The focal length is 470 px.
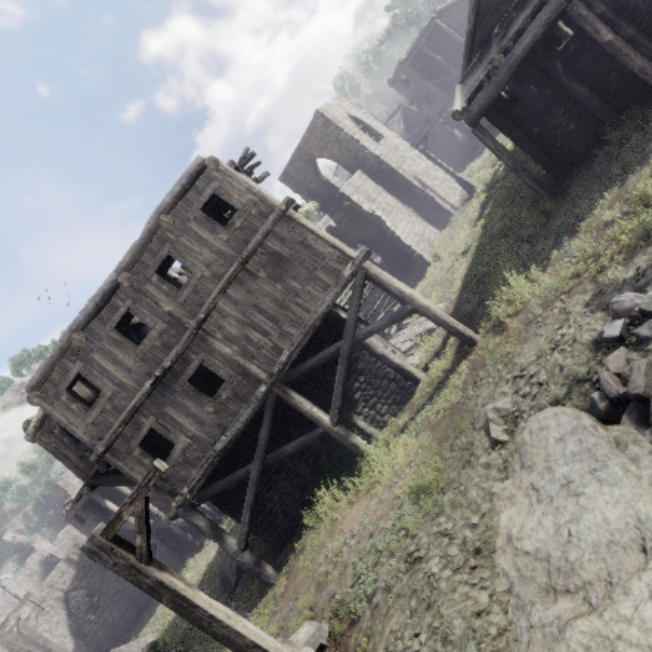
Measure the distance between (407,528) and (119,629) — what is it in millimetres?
40837

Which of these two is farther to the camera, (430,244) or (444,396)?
(430,244)

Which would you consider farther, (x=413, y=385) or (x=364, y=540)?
(x=413, y=385)

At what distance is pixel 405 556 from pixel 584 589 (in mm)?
4202

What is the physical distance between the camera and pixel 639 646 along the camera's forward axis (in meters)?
4.78

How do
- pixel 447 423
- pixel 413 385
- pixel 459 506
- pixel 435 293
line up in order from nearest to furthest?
pixel 459 506 < pixel 447 423 < pixel 413 385 < pixel 435 293

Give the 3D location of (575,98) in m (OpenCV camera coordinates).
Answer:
(8.65, -7.89, 14.93)

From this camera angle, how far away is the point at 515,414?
9966mm

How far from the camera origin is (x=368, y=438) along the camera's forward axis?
17233mm

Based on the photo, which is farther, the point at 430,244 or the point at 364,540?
the point at 430,244

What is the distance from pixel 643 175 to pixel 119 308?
49.9 feet

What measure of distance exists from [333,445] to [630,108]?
14991 millimetres

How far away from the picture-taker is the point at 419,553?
29.5 ft

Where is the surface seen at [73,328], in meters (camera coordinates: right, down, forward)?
(-7.55, -0.01, 15.08)

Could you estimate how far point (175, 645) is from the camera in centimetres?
2271

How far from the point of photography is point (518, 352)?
11.6m

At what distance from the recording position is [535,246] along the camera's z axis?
14.4 meters

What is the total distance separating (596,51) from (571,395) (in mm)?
12196

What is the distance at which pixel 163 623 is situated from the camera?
29.2 m

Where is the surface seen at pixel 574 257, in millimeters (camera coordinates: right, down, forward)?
(6613, -1823, 11921)

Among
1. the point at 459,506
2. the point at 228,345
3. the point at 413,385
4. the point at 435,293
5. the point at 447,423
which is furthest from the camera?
the point at 435,293

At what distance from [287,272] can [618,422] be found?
31.9ft

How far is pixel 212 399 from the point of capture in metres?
15.0
